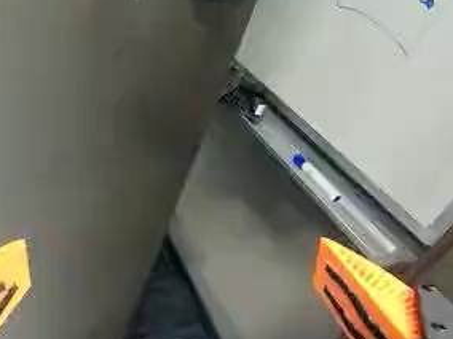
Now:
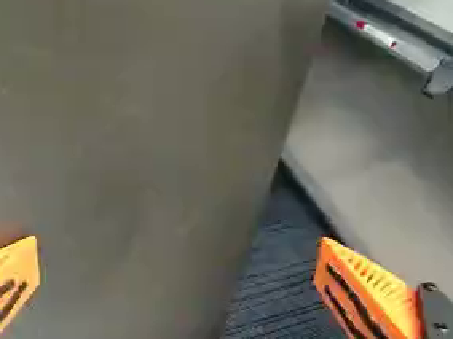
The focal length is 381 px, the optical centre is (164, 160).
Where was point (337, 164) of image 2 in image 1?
hidden
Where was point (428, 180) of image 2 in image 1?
[232, 185]
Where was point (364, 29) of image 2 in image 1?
hidden
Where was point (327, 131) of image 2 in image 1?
hidden
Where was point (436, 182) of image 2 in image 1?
[237, 187]
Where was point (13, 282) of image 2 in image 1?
moved
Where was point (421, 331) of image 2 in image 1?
on the gripper
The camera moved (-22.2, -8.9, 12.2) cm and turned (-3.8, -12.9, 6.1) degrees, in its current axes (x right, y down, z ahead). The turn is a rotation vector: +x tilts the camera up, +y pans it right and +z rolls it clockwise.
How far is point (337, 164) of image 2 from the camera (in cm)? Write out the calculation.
In image 1: hidden, so can't triangulate
Depth by eye ≈ 134.8 cm
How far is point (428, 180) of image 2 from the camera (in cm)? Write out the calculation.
In image 1: (232, 185)
Lens distortion: small
Without the rotation = (232, 185) rotated by (3.8, 12.9, -6.1) degrees = (327, 148)
Parallax in x = 327 - 428 = -101 px
Pixels from centre = 327 - 164 = 163 px
Depth = (focal length · move right - pixels from centre · move ahead) / parallax = (381 · (-22.2) - 163 · 12.2) / (-101) = (-8458.2 - 1988.6) / (-101) = -10446.8 / (-101) = 103.4 cm
